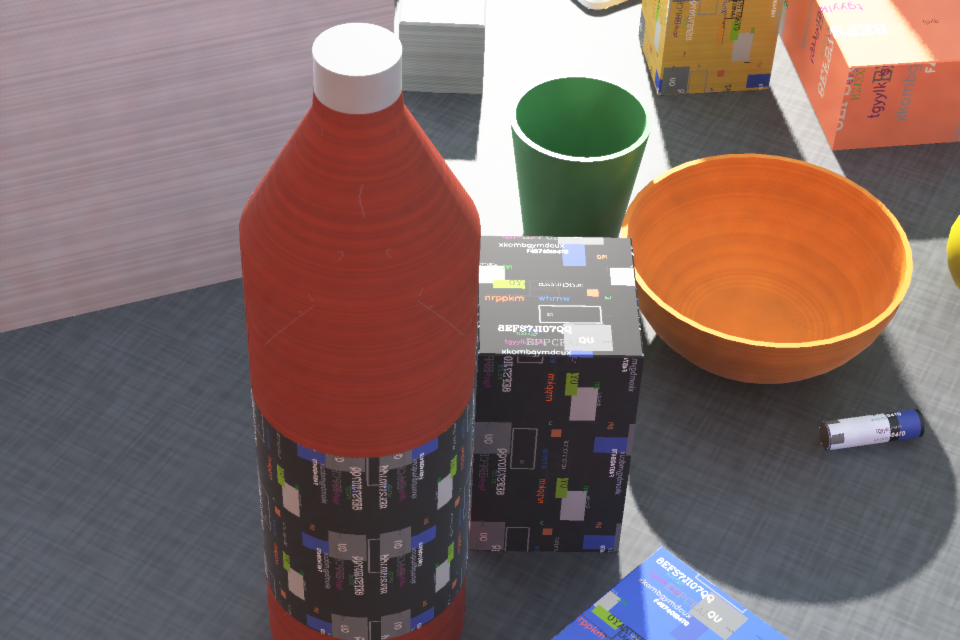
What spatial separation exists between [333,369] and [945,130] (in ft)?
1.809

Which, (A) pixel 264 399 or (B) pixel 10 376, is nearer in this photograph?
(A) pixel 264 399

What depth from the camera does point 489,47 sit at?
3.764 ft

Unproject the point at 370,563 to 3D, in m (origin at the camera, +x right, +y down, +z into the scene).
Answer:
(-0.044, 0.097, 0.737)

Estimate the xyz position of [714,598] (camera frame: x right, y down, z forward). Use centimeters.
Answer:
(9.7, 11.6, 76.3)

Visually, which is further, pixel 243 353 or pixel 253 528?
pixel 243 353

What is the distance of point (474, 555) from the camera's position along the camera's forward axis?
85.8 centimetres

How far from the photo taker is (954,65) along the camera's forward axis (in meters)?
1.051

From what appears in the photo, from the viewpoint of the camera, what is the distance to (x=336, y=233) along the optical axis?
631 mm

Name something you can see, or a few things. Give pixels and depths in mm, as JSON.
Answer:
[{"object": "block", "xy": [443, 45], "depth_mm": 1086}, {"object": "box", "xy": [554, 393], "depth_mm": 785}]

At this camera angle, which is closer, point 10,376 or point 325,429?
point 325,429

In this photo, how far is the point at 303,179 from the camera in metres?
0.633

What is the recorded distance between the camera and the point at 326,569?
0.742m

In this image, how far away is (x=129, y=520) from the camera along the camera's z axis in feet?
2.841

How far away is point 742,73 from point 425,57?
7.57 inches

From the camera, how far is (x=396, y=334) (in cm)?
65.0

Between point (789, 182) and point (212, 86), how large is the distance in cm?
31.1

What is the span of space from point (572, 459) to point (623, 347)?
6.8 centimetres
